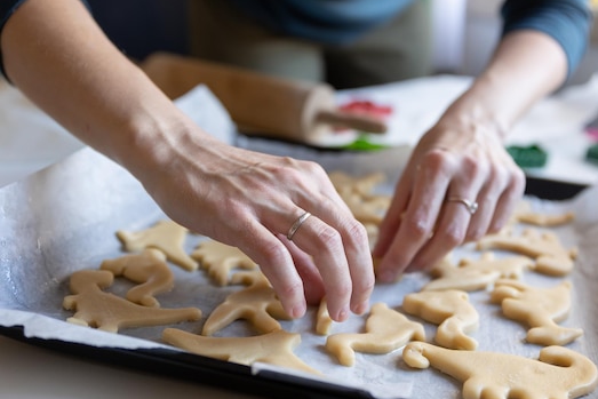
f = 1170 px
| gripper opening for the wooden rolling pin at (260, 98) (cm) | 5.7 |
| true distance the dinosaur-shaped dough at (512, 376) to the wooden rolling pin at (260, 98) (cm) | 53.3 |
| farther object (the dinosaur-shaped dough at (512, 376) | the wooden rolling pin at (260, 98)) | wooden rolling pin |
